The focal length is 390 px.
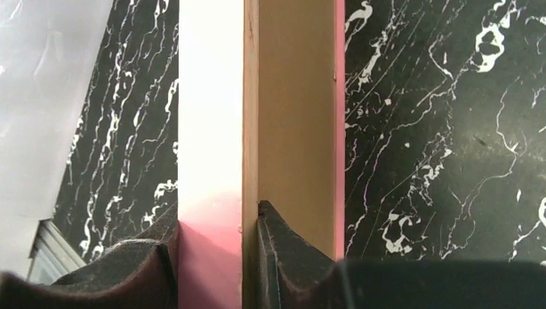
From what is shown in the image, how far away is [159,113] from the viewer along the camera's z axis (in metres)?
0.577

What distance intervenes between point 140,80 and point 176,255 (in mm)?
554

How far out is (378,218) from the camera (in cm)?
40.8

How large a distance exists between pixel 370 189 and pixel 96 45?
53.8cm

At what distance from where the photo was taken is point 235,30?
0.371 ft

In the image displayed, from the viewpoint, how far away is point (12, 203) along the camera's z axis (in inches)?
26.12

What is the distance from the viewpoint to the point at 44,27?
0.584 meters

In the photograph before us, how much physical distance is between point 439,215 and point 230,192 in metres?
0.323

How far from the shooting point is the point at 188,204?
0.112 metres

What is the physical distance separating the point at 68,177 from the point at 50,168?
0.038 metres

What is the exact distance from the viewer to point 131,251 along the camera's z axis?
0.087 metres

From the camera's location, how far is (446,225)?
0.377 meters

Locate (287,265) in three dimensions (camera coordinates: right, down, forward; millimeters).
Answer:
(3, 23, 81)

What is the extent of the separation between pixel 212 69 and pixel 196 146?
0.023 m

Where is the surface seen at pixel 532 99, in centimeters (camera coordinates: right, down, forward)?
(22.1, -4.7, 34.8)

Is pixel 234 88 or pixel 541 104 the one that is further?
pixel 541 104

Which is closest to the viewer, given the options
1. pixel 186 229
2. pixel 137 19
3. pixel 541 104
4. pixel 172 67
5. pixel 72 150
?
pixel 186 229

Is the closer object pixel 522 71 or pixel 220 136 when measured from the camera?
pixel 220 136

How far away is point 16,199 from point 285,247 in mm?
746

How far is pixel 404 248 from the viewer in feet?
1.296

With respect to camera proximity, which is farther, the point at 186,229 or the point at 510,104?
the point at 510,104

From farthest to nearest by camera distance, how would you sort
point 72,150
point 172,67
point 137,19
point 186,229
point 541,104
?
point 72,150 → point 137,19 → point 172,67 → point 541,104 → point 186,229

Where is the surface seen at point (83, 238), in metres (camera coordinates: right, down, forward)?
(-0.344, 0.152, 0.667)
